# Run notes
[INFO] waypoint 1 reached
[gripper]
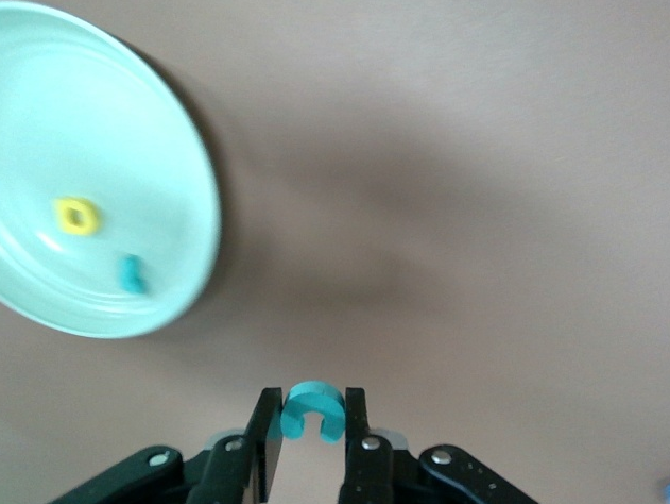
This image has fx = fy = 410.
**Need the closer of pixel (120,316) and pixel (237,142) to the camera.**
Pixel (237,142) is closest.

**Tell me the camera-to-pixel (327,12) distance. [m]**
0.210 m or so.

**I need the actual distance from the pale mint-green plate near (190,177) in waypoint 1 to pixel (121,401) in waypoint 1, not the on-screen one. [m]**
Roughly 0.211 m in a straight line.

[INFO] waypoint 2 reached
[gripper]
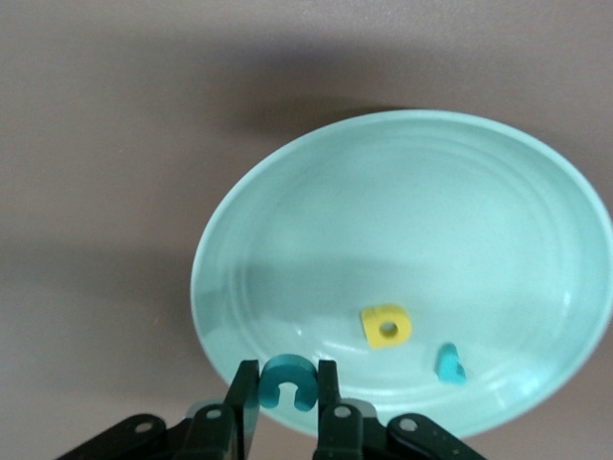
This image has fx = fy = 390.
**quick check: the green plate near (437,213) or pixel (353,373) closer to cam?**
Going with the green plate near (437,213).

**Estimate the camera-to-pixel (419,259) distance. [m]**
The camera is 0.191 m from pixel (419,259).

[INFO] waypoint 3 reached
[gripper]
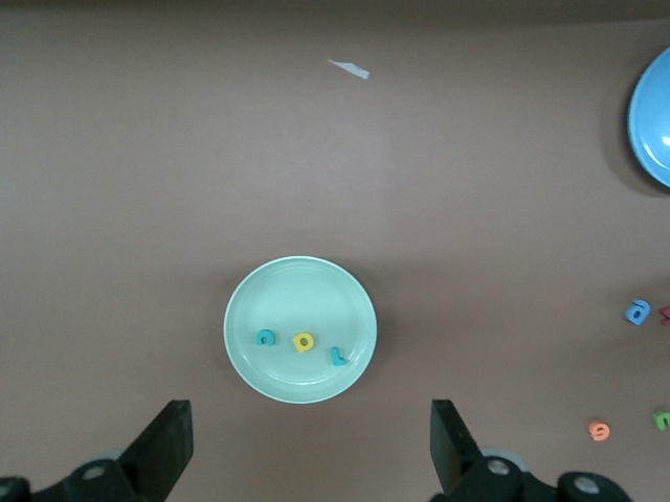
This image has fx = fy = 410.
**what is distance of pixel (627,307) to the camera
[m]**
That's 0.560 m.

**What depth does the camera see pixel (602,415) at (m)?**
Somewhere near 0.579 m.

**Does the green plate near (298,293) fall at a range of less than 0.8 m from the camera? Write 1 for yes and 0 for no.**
1

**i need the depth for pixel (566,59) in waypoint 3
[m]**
About 0.516 m from the camera.

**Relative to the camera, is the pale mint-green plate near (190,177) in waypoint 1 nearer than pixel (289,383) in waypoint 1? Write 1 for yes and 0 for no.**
1

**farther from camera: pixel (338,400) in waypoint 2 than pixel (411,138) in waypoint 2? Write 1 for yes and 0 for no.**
0

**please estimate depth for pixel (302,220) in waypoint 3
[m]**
Around 0.531 m.

